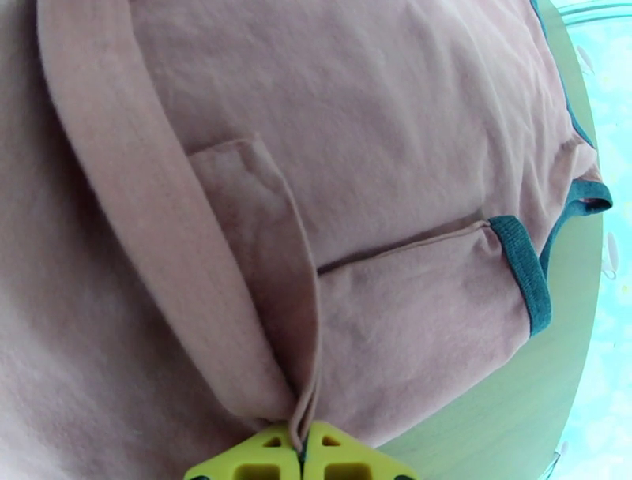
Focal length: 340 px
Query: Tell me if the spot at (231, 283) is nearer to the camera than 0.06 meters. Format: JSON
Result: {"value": false}
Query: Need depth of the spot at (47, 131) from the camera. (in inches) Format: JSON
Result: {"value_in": 2.6}
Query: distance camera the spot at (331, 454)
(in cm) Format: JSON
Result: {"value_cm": 7.0}
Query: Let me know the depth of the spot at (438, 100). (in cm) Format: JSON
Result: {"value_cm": 12.5}
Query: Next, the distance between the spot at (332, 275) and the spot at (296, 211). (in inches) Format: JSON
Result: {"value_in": 1.0}
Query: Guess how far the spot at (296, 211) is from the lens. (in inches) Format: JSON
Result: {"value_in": 3.9}
